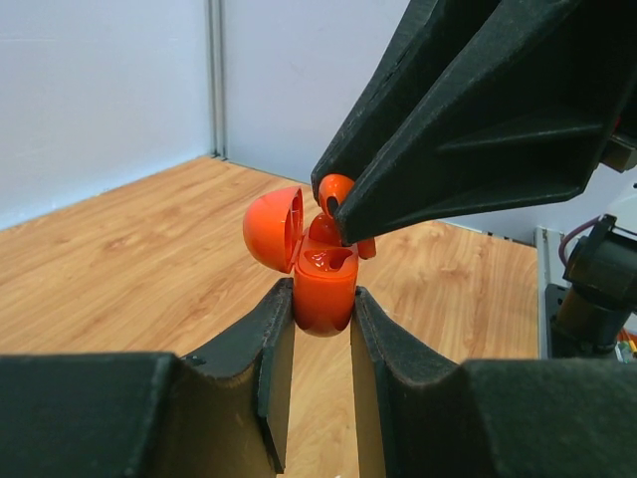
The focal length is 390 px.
Seen from the camera, the surface at (438,168) lies at a depth of 111 millimeters.
Comparing the surface at (72,178) and the surface at (305,326), the smaller distance from the camera belongs to the surface at (305,326).
A straight line from the surface at (438,168) to the surface at (72,178) would be 714 millimeters long.
The depth at the surface at (561,41) is 98 millimeters.
